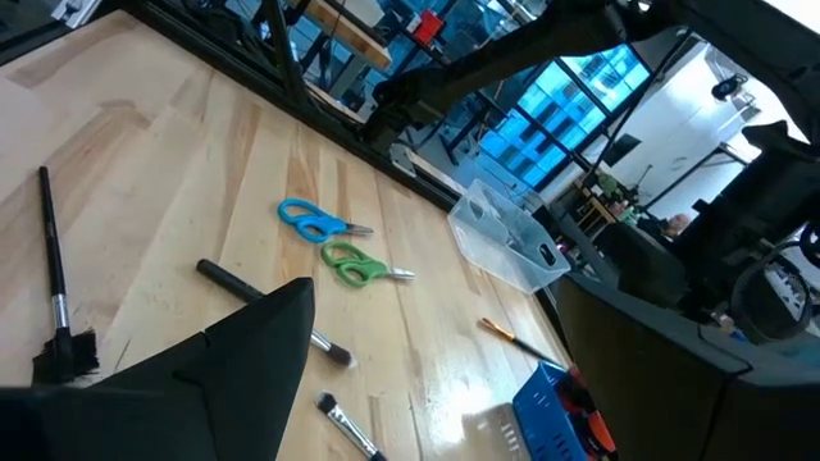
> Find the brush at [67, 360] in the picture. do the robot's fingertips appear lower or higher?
Higher
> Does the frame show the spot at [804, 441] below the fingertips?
Yes
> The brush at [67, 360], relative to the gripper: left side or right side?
Left
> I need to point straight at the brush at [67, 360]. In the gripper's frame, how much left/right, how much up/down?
Left: 17.4 centimeters, then down: 7.4 centimeters
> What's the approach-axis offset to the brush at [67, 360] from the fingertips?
Approx. 6.7 centimeters
